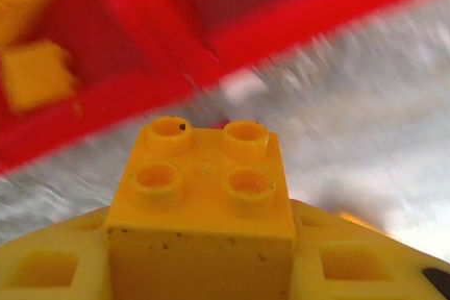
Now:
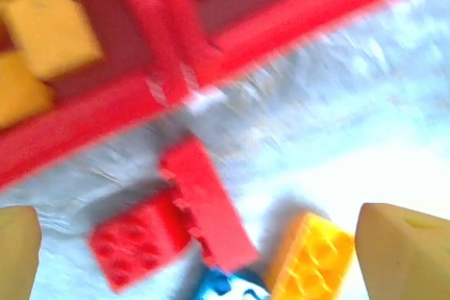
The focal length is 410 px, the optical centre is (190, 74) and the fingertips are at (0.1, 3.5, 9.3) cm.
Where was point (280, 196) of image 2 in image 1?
[320, 192]
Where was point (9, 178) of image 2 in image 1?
[34, 155]
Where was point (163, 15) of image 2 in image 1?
[139, 16]
